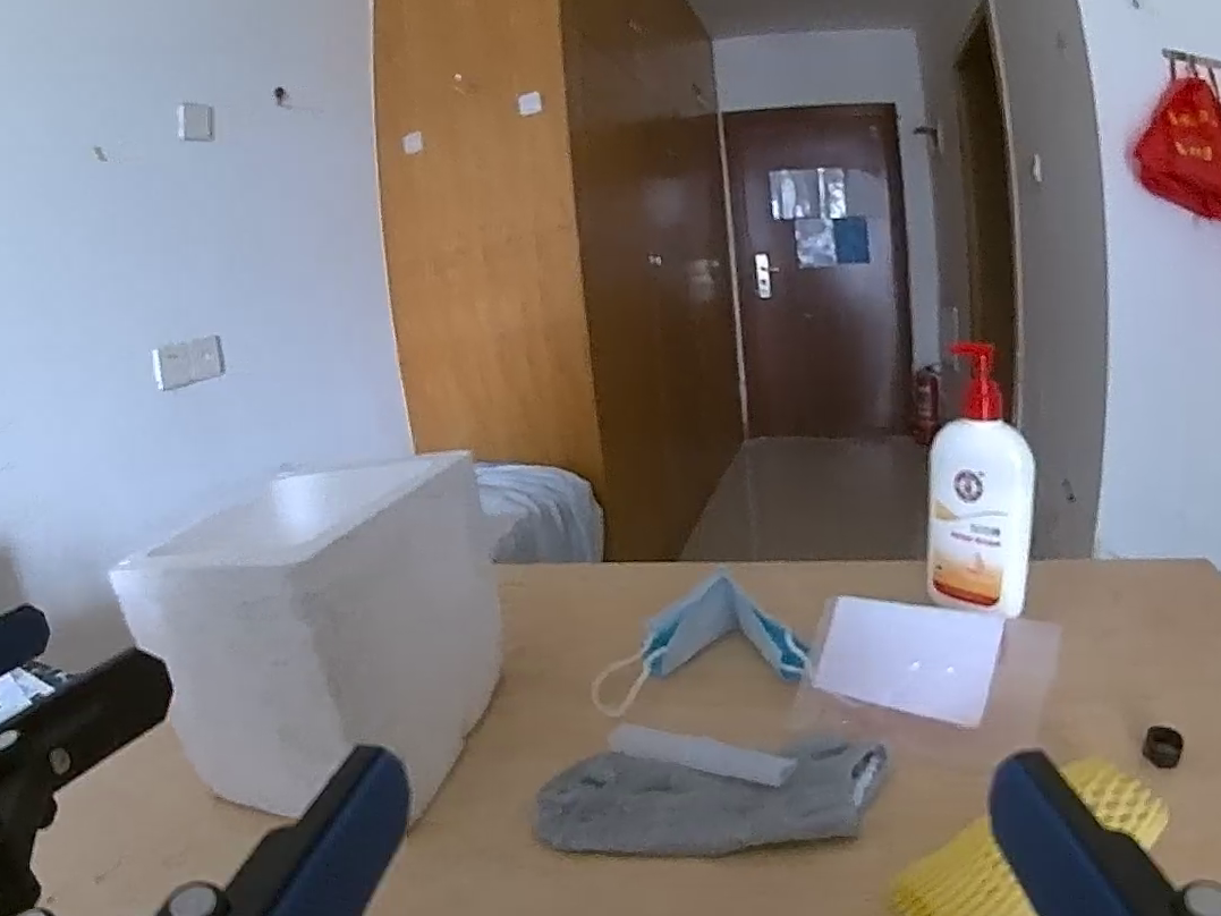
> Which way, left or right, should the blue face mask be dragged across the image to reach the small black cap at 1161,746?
right
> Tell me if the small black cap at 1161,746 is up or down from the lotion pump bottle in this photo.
down
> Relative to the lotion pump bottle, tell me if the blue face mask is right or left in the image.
left
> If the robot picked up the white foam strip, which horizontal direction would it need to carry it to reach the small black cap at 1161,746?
right
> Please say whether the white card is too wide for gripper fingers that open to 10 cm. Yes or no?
No.
